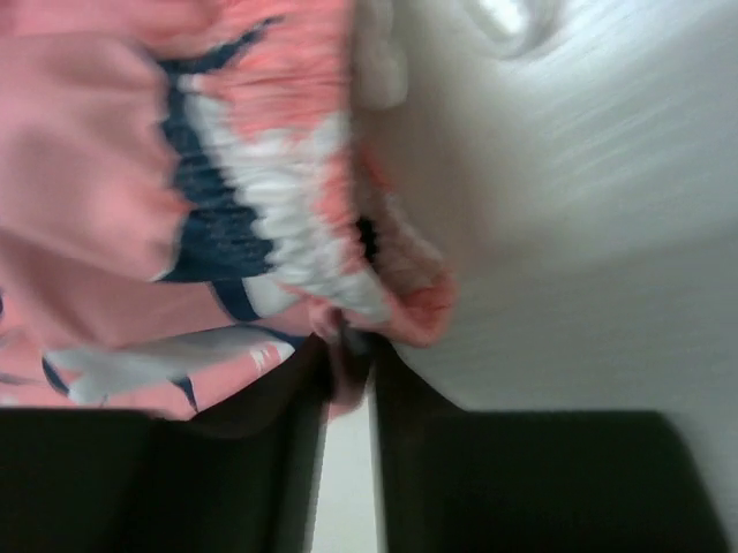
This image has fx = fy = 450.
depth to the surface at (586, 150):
90 mm
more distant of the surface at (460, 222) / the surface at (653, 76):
The surface at (460, 222)
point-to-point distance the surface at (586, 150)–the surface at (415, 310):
59 mm
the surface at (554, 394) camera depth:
124 mm
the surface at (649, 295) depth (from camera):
98 mm
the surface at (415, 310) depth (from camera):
126 mm
